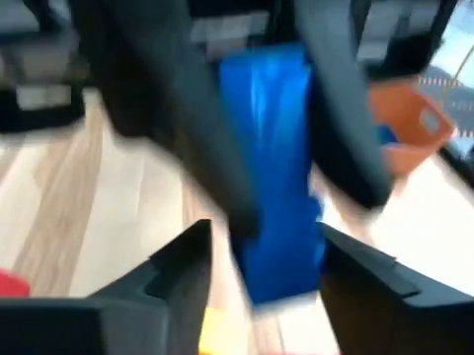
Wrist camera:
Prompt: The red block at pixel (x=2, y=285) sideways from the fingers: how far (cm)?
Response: left: 17.0

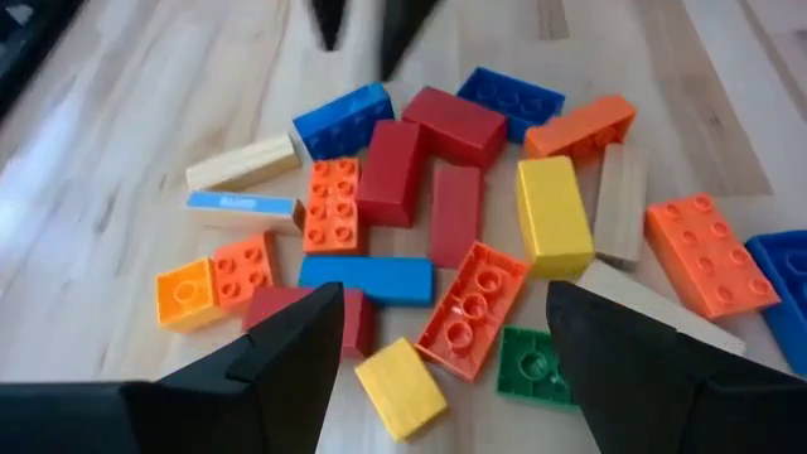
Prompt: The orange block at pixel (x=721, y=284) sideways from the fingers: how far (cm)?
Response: right: 14.0

